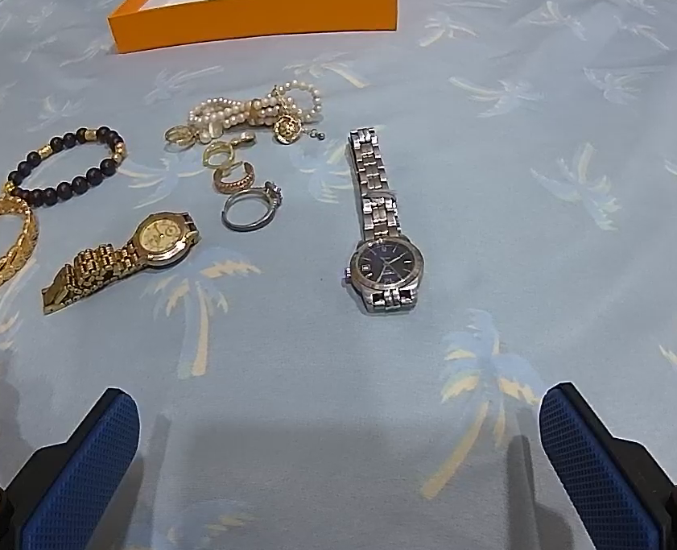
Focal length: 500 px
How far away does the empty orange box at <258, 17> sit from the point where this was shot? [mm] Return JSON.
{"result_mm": 296}

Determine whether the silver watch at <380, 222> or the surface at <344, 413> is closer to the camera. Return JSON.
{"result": "surface at <344, 413>"}

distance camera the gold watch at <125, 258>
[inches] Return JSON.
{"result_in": 6.9}

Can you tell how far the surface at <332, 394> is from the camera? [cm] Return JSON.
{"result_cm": 14.1}

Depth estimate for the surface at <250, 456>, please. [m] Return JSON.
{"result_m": 0.130}

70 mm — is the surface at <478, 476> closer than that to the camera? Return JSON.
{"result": false}

